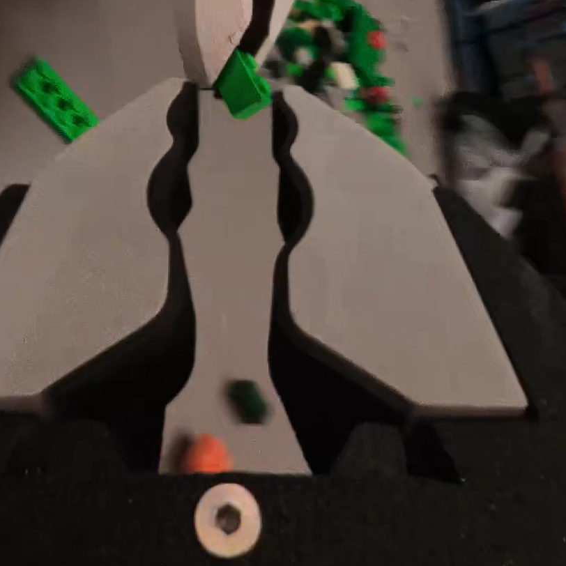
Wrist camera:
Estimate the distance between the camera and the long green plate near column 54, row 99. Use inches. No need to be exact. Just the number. 7
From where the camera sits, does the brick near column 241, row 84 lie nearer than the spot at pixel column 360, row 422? No
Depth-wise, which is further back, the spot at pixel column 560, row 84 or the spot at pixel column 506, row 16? spot at pixel column 560, row 84
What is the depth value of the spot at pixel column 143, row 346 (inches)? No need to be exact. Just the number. 3
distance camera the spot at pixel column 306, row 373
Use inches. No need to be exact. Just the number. 3
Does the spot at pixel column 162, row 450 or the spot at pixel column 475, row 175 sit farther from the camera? spot at pixel column 475, row 175
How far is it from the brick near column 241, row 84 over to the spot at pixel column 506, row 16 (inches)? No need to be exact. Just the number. 188
